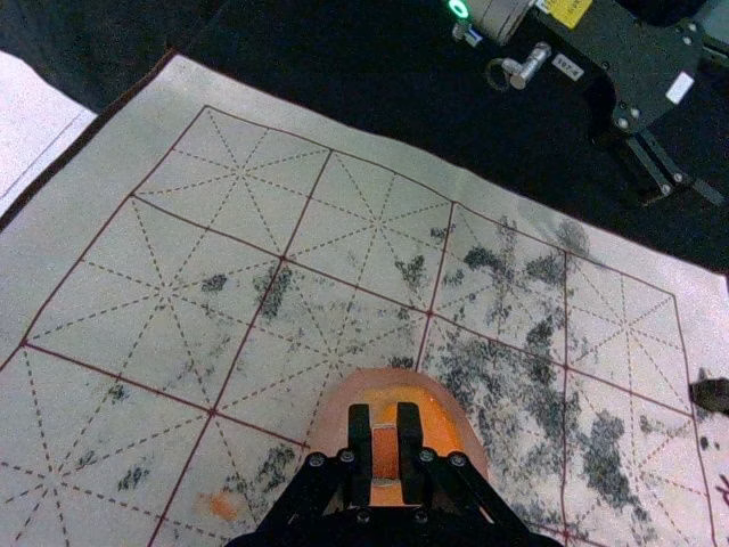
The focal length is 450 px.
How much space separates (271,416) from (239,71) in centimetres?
27.0

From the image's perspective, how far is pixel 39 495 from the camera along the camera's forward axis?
19.1cm

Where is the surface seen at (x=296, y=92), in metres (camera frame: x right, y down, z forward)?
(-0.052, -0.145, 0.358)

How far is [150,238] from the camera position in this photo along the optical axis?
263mm

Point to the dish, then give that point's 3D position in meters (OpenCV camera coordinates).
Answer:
[335, 414], at (-0.013, 0.072, 0.231)

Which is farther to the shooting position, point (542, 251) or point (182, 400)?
point (542, 251)

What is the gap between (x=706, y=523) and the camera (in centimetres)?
26.5

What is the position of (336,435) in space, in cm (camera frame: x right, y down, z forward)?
(-1.3, 8.1, 22.4)

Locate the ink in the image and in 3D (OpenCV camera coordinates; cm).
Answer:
(484, 370), at (7.6, 6.0, 27.8)

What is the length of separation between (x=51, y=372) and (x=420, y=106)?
1.077 feet

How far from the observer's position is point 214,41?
14.40 inches

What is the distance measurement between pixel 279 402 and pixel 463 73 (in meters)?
0.36

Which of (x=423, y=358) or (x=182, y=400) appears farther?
(x=423, y=358)

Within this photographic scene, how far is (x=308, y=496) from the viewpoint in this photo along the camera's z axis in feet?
0.39

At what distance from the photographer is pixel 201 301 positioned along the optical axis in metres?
0.25

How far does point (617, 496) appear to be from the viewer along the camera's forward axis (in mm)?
260

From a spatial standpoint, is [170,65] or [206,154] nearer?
[206,154]

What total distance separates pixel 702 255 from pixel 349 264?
0.32 meters

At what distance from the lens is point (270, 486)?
0.22 metres

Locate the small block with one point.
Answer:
[385, 451]
